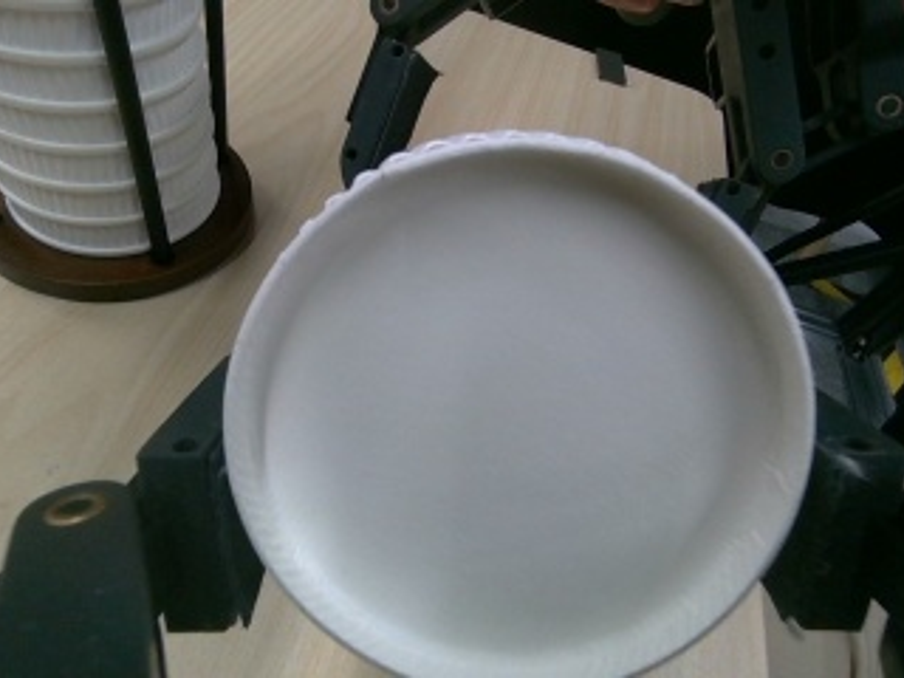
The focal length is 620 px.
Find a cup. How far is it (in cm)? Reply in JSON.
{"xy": [518, 402], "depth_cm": 7.2}
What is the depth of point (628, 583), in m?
0.073
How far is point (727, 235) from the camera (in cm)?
6.4
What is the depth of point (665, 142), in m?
0.395
